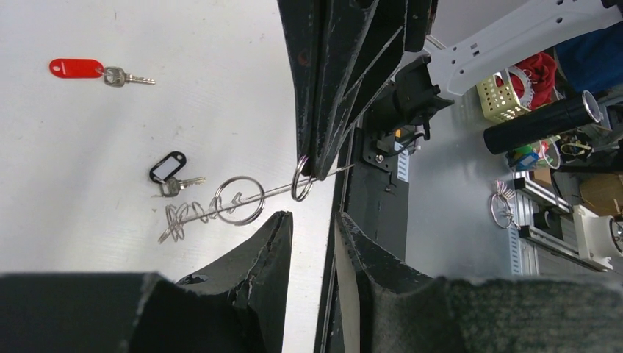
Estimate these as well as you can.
the red key at (65, 68) distance from fingertips: 36.1 cm
